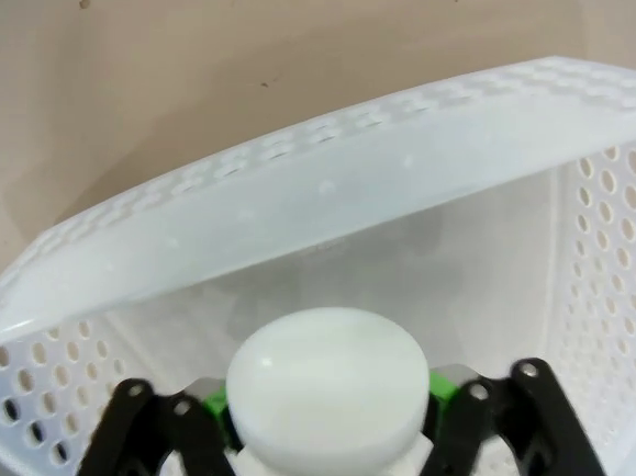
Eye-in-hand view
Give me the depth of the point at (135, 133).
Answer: Somewhere near 0.110m.
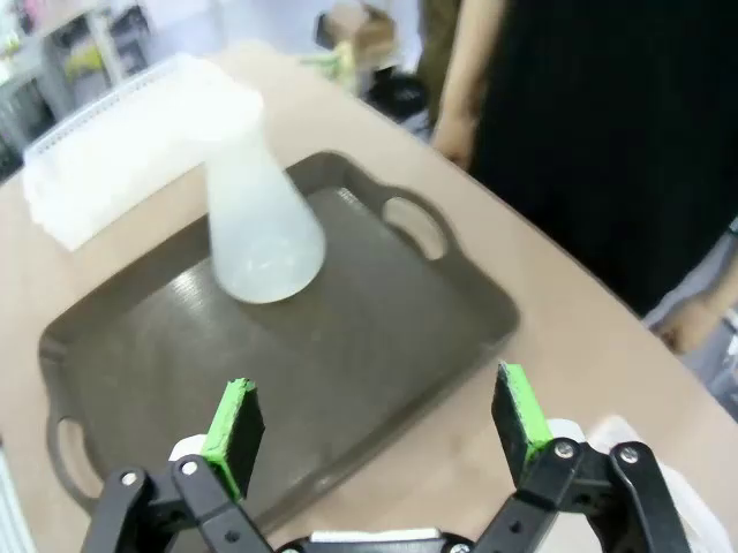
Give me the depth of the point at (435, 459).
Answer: Somewhere near 0.298m.
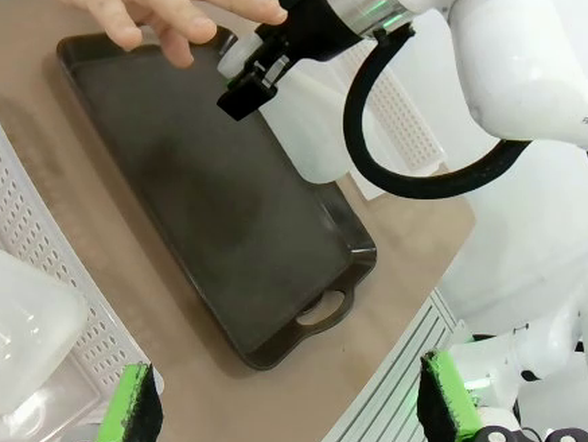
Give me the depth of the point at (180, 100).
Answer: Somewhere near 0.550m.
